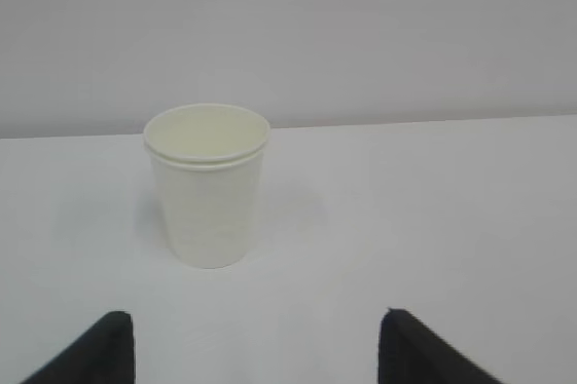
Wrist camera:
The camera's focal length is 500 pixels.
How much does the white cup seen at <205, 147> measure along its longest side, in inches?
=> 4.1 in, roughly.
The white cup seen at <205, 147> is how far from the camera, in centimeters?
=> It's 31.2 cm away.
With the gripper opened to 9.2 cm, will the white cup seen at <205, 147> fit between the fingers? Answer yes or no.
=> Yes.
